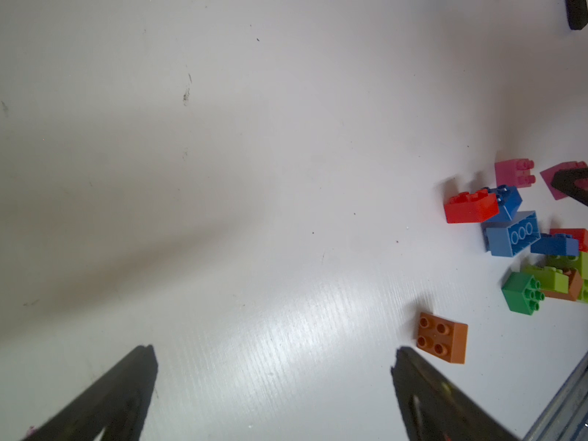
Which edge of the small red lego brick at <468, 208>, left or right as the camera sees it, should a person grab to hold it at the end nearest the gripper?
left
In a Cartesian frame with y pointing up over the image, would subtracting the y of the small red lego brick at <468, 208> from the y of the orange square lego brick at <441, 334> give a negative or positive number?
negative
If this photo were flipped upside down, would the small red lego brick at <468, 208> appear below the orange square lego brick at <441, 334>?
yes
